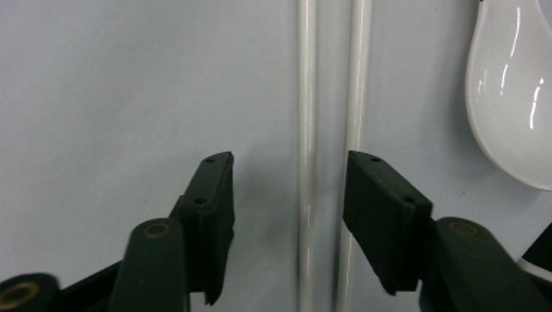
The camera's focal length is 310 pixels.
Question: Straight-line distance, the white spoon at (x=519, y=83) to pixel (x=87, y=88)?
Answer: Best guess: 16.1 centimeters.

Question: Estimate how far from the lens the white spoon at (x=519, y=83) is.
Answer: The depth is 11.8 centimeters.

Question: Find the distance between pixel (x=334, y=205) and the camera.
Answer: The camera is 12.1 centimeters from pixel (x=334, y=205).

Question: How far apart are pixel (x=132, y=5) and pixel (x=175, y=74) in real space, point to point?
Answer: Close to 3.0 centimeters.

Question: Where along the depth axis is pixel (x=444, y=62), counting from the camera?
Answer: It's roughly 12.0 centimeters from the lens.

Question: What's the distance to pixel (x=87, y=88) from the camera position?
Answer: Depth: 11.4 centimeters.

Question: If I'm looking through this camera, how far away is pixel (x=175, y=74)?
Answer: Looks like 11.6 centimeters.

